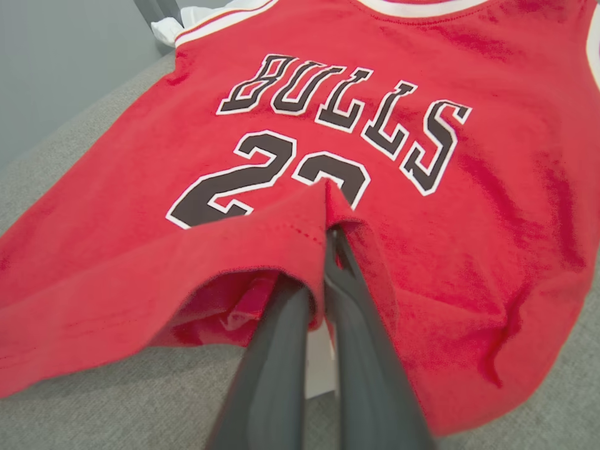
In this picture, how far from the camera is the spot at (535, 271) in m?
Looks like 0.131m.

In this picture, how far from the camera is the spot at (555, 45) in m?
Looks like 0.178m.

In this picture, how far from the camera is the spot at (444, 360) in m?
Looks like 0.115m.

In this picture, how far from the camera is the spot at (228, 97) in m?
Looks like 0.199m.

